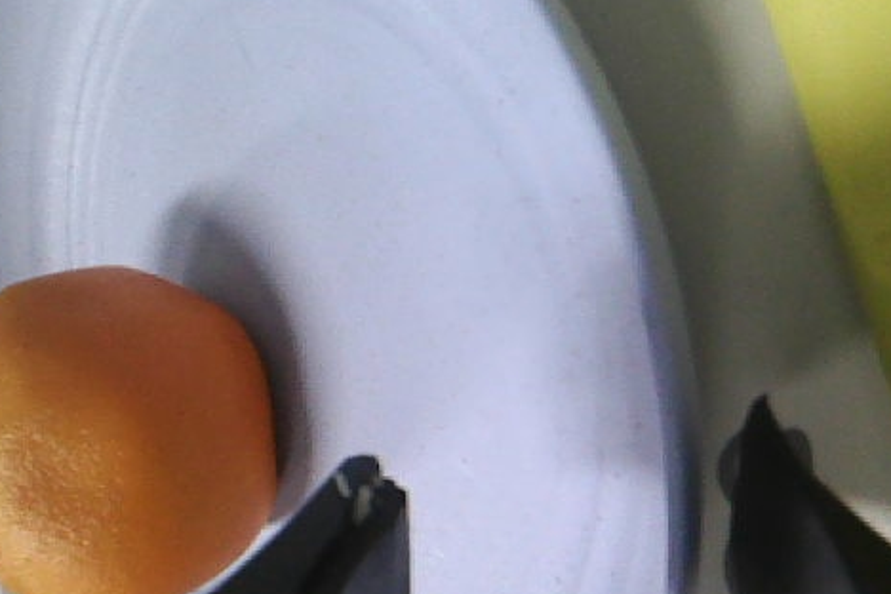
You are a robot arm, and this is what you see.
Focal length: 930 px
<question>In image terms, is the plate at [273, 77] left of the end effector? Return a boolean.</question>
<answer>true</answer>
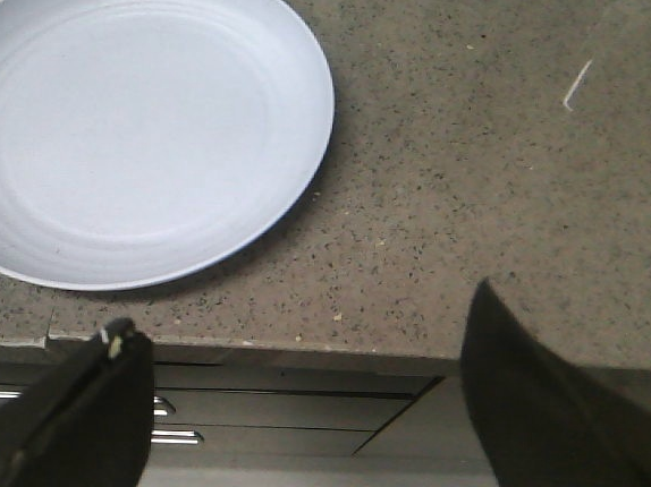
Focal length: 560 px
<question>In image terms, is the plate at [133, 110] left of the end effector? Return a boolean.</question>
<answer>true</answer>
